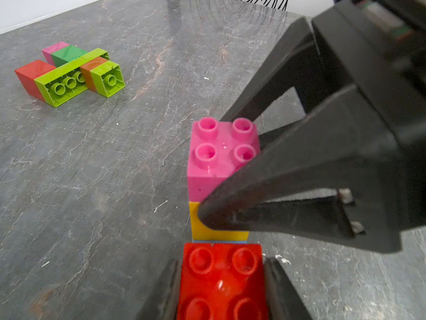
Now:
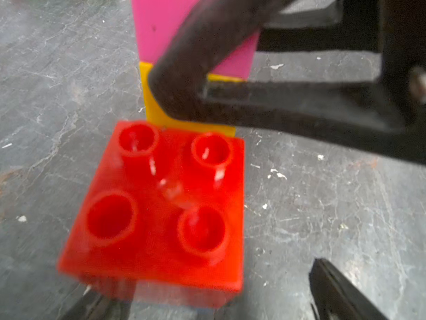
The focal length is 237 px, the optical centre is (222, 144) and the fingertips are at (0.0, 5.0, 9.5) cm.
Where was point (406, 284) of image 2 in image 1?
out of view
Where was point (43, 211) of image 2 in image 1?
out of view
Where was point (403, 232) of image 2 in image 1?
[404, 307]
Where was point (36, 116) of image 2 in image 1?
[68, 230]
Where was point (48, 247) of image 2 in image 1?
out of view
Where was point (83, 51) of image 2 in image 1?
[102, 157]
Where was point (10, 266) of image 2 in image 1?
out of view
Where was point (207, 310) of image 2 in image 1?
out of view
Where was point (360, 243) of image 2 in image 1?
out of view
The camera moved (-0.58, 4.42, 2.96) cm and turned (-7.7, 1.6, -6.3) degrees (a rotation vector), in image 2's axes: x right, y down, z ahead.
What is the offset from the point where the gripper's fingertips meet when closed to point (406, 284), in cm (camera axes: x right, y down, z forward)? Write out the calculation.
Match in image 1: out of view, so can't triangulate
Depth ~ 13.9 cm
Right of the camera ~ 10.8 cm
Down from the camera ~ 7.7 cm
Offset = (right, down, depth) - fingertips = (10.8, 7.7, 13.9) - (0.0, 5.0, 9.5) = (10.8, 2.7, 4.4) cm
Between the fingers? no
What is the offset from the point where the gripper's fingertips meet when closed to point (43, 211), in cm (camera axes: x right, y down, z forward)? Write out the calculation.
Match in image 1: out of view, so can't triangulate
Depth ~ 13.5 cm
Right of the camera ~ -10.2 cm
Down from the camera ~ 3.5 cm
Offset = (right, down, depth) - fingertips = (-10.2, 3.5, 13.5) - (0.0, 5.0, 9.5) = (-10.2, -1.5, 4.0) cm
Between the fingers? no
